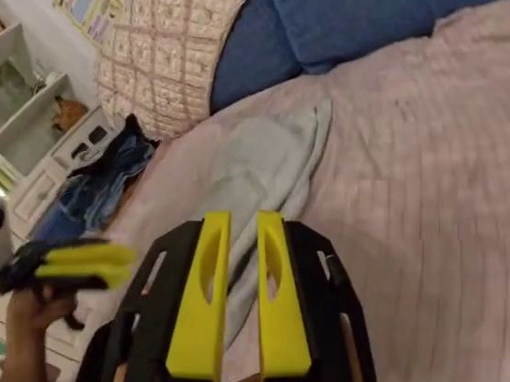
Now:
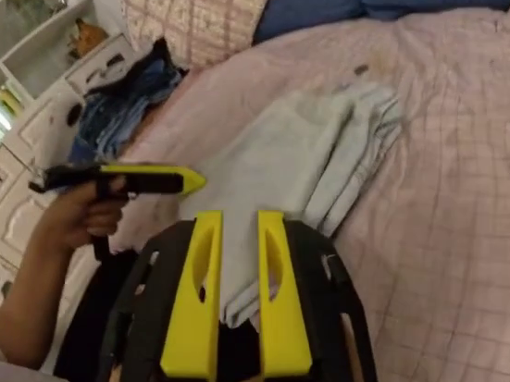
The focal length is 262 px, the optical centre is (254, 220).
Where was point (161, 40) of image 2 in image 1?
[131, 116]
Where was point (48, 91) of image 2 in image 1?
[37, 168]
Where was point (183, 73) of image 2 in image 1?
[155, 144]
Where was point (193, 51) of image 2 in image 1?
[160, 125]
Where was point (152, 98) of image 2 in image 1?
[130, 172]
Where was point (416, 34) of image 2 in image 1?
[342, 87]
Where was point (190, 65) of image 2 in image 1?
[160, 136]
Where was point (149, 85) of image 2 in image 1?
[125, 161]
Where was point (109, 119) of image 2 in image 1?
[94, 196]
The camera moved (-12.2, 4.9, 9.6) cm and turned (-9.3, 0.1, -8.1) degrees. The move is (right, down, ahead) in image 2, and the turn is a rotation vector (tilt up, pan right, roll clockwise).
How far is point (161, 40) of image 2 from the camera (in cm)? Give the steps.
In image 1: (131, 116)
Lens distortion: too large to triangulate
Depth by eye ≈ 123.8 cm
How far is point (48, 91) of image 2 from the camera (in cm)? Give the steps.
In image 1: (37, 168)
Lens distortion: too large to triangulate
Depth by eye ≈ 157.3 cm
